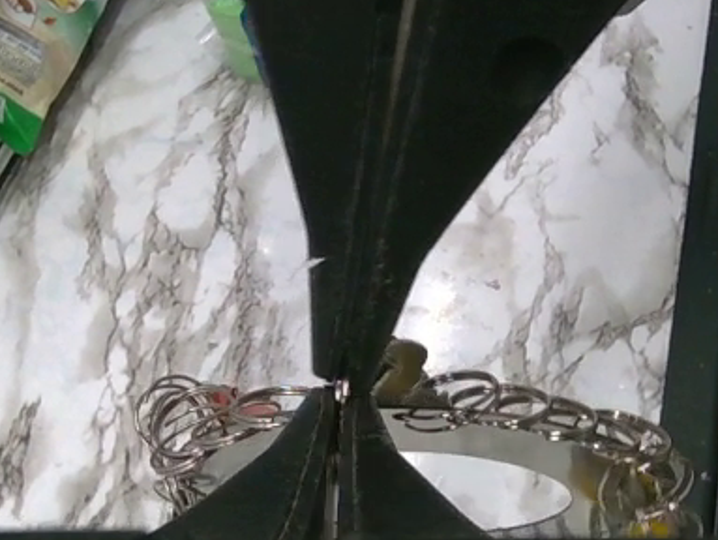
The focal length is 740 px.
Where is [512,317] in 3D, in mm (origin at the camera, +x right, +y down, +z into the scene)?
(95, 30, 450)

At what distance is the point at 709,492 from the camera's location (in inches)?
15.27

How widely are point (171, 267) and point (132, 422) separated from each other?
10.9 cm

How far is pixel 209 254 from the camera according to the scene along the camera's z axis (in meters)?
0.503

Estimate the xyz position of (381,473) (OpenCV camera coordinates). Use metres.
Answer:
(0.003, 0.027, 0.097)

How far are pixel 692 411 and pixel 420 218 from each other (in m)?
0.366

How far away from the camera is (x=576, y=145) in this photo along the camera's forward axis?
50.2 cm

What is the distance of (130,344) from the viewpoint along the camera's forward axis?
0.480 metres

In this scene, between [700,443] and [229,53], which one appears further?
[229,53]

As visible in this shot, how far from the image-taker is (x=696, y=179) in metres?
0.479

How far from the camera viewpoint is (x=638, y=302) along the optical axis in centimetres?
44.3

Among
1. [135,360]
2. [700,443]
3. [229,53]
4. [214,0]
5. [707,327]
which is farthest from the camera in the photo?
[229,53]

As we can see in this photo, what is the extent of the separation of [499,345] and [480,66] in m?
0.373

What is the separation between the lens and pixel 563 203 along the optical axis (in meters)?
0.482

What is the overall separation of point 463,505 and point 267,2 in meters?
0.364

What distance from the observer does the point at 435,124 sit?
0.298 ft

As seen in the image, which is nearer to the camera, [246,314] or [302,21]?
[302,21]

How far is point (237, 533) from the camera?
7.6 centimetres

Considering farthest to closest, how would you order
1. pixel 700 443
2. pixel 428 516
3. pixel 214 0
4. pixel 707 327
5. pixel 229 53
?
pixel 229 53
pixel 214 0
pixel 707 327
pixel 700 443
pixel 428 516

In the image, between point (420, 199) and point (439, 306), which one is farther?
point (439, 306)

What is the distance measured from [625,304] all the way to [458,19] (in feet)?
1.307

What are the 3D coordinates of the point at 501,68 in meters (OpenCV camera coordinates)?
(0.016, -0.022, 0.083)

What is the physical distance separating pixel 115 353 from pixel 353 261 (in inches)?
15.80
